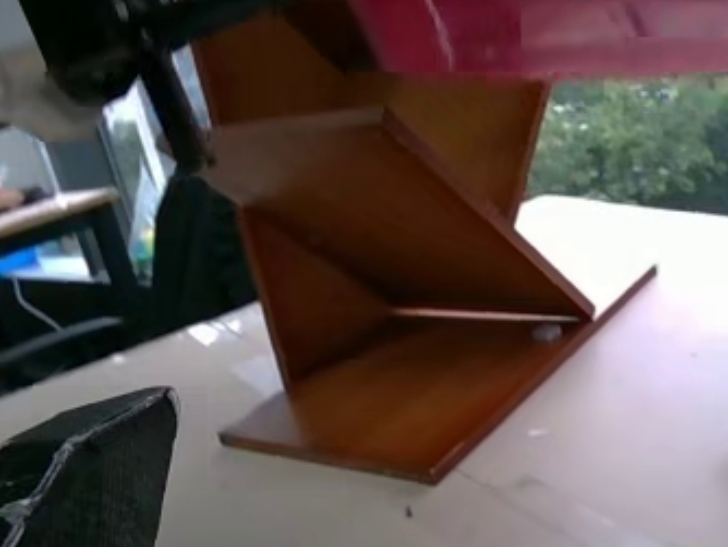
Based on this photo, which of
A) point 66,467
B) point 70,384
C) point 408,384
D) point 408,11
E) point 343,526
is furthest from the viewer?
point 70,384

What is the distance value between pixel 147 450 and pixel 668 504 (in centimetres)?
31.7

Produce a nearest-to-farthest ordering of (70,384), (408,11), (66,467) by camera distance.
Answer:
(66,467), (408,11), (70,384)

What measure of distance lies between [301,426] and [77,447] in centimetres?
43.6

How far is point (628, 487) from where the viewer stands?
14.90 inches

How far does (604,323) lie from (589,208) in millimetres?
291

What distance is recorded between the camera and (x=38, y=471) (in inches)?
2.94

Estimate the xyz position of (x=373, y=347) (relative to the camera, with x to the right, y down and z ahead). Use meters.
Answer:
(0.008, 0.052, 0.593)

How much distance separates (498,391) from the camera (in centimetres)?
48.8

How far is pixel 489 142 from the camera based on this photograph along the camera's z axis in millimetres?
505

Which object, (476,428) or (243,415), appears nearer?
(476,428)

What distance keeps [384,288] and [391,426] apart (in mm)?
150

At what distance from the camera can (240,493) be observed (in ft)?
1.531

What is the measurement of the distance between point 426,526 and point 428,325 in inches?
9.11

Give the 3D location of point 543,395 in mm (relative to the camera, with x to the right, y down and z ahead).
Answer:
(103, 70, 486)

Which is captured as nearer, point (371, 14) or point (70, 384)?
point (371, 14)

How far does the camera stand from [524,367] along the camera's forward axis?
0.511 metres

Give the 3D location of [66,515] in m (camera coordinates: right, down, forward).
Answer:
(-0.025, 0.021, 0.074)

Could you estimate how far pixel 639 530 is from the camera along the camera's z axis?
34.6cm

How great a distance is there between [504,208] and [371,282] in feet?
0.469

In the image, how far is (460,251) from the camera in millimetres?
504

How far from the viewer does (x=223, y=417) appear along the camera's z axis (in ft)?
1.872
